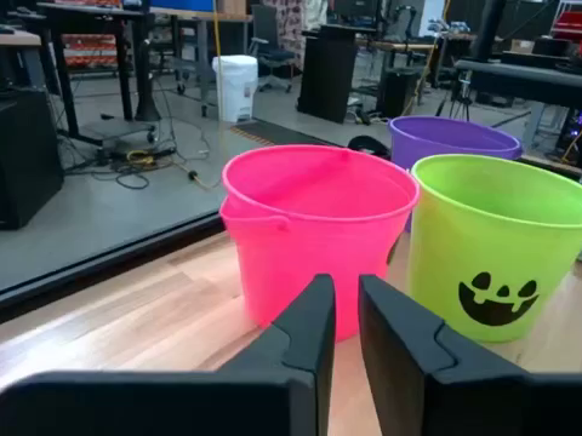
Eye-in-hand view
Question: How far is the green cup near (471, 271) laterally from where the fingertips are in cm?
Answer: 10.4 right

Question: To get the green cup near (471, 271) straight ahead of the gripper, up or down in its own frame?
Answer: down

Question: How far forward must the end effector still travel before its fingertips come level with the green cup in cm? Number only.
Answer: 15.6

